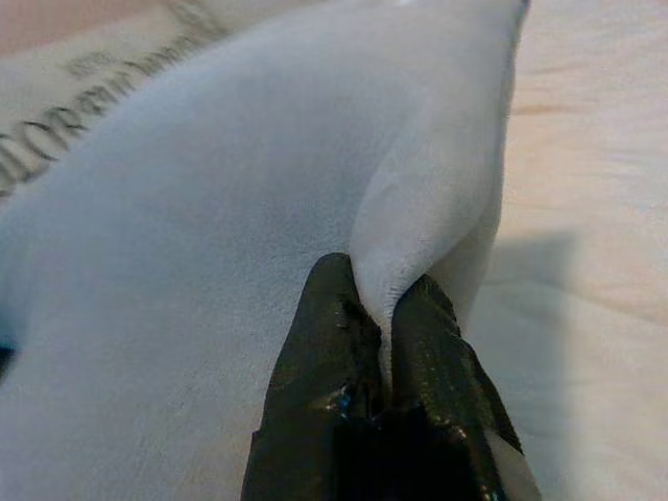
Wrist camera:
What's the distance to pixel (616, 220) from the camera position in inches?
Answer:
13.7 in.
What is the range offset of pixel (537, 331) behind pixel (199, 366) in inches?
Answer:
7.9 in.
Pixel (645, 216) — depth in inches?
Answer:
13.3 in.
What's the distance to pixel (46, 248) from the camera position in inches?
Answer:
5.3 in.
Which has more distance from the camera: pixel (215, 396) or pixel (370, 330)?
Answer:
Pixel (215, 396).
